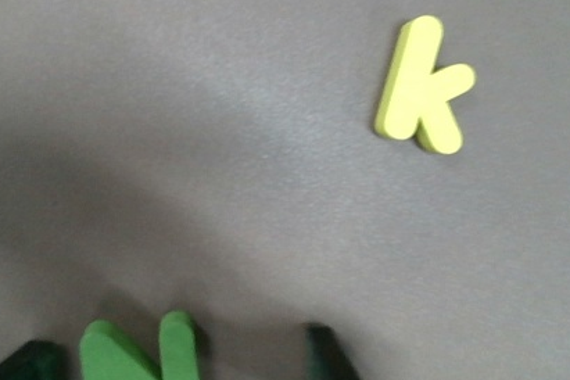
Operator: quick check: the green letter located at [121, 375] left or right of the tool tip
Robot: left
